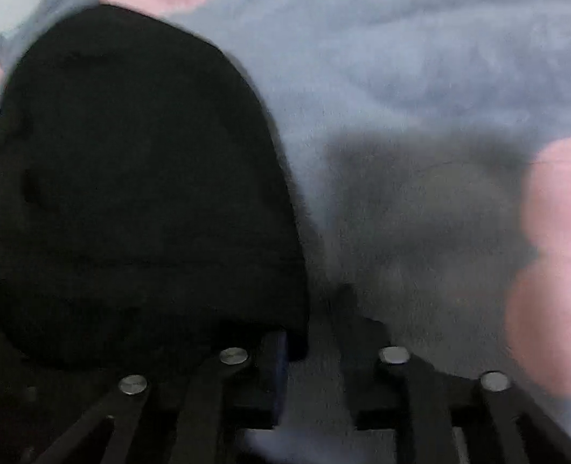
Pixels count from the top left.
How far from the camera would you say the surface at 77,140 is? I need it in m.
Approximately 0.15 m.
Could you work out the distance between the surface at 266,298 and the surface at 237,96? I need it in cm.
It comes to 10 cm.
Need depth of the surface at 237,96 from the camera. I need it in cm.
The surface at 237,96 sits about 16 cm away.
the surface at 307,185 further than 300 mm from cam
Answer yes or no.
No
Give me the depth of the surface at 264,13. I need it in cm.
Roughly 17 cm from the viewpoint.
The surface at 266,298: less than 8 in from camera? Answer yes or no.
Yes
